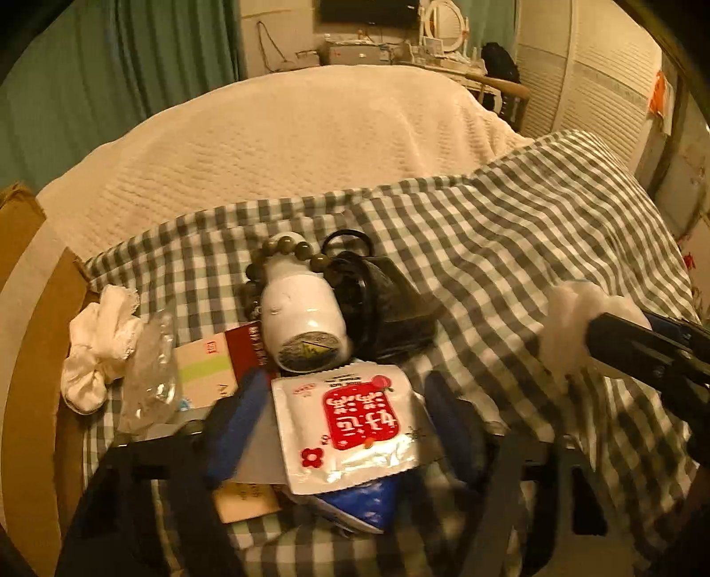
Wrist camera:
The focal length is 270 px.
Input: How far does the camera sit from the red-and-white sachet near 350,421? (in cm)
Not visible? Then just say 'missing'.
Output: I'd estimate 9.8 cm.
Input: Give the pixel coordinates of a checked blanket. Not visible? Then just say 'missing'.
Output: 510,248
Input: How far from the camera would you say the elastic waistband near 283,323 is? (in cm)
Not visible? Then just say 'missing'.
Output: missing
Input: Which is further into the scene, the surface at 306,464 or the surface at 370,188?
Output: The surface at 370,188 is deeper.
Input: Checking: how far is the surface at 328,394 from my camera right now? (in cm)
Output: Around 10.8 cm.
